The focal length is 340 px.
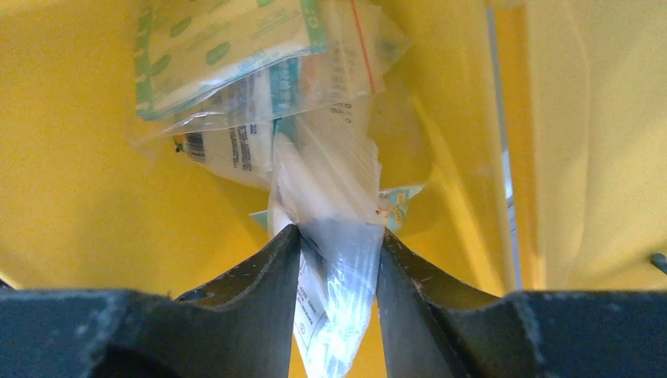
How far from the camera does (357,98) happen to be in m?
0.147

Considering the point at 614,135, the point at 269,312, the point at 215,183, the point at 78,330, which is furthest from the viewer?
the point at 215,183

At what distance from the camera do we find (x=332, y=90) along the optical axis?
143 mm

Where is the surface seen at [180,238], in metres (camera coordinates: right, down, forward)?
(-0.085, 0.026, 0.185)

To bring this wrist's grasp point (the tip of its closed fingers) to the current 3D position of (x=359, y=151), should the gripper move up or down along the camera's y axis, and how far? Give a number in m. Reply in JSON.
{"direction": "up", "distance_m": 0.033}

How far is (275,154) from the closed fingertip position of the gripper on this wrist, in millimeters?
42

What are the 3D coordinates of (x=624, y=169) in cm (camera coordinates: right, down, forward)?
(11.4, -0.8, 13.3)

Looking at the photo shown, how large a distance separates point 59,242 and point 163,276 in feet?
0.172

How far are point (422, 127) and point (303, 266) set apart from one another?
4.39 inches

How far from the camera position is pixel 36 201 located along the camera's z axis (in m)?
0.118

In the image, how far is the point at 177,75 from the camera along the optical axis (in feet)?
0.455

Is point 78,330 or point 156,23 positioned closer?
point 78,330

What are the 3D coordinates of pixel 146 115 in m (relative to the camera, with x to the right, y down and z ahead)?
(-0.080, -0.032, 0.141)

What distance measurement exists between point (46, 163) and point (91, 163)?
1.8 cm

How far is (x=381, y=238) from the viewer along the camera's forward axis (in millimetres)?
121

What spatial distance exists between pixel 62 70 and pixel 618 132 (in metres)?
0.208

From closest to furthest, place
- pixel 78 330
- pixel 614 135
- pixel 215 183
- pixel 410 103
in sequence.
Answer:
pixel 78 330 → pixel 614 135 → pixel 410 103 → pixel 215 183

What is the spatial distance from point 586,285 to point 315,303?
136mm

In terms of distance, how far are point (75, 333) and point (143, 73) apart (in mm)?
145

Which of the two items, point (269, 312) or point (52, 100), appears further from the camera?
point (52, 100)

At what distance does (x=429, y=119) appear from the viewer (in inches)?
7.44

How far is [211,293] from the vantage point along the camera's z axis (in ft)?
0.241

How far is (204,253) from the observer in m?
0.201

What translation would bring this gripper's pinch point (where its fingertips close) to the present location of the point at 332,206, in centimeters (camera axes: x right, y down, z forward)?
(-0.1, -1.1, -2.3)

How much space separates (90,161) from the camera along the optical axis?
139mm

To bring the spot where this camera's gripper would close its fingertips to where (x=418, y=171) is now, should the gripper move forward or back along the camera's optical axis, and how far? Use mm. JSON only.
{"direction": "forward", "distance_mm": 54}

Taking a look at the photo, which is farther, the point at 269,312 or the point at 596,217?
the point at 596,217
